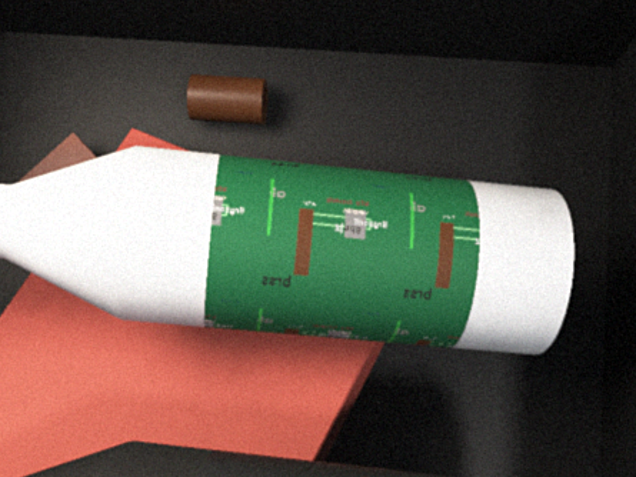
**Question:** hey which is further back, the point at [373, 63] or the point at [83, 277]
**Answer:** the point at [373, 63]

**Question:** Is the point at [239, 257] at a shallower depth than the point at [89, 120]?
**Answer:** yes

**Question:** What's the 3D distance the cylinder near [227, 99] to the point at [365, 292]?
**Answer:** 0.183 meters

**Question:** In this image, is the point at [365, 292] over 0.16 meters away from the camera?
**Answer:** yes

**Question:** Camera distance of the cylinder near [227, 99]?
**Answer:** 0.479 meters

**Question:** I'd like the distance from the camera to the point at [513, 157].
**Answer:** 0.490 meters

**Question:** Could you estimate how far the point at [608, 429] is from the camera?
**Answer:** 0.443 meters

